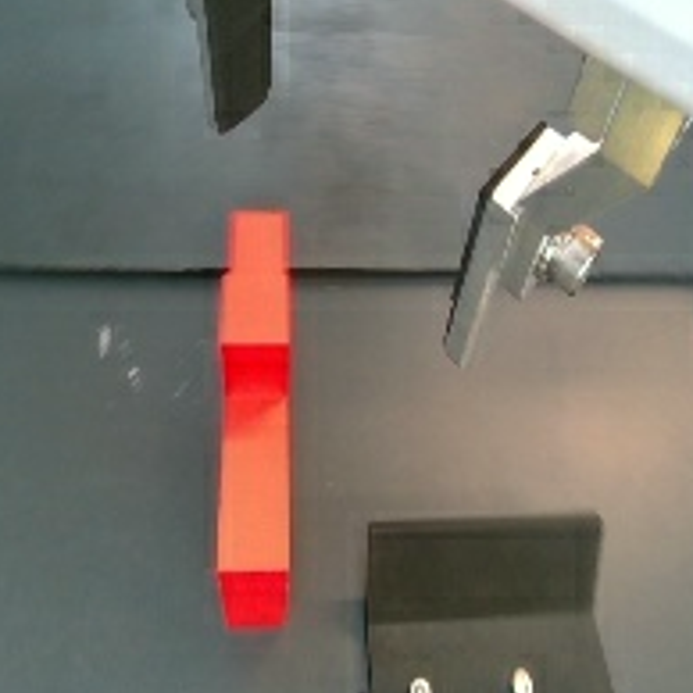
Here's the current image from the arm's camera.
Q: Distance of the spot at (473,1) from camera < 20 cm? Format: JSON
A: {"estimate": false}
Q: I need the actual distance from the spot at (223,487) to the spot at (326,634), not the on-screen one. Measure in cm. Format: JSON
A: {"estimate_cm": 8.9}
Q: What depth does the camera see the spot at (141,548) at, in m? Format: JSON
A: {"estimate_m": 0.296}
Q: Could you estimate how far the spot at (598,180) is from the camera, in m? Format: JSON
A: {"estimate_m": 0.101}
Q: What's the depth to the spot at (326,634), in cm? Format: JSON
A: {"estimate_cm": 29.0}
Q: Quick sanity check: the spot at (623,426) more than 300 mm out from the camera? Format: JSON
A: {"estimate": true}
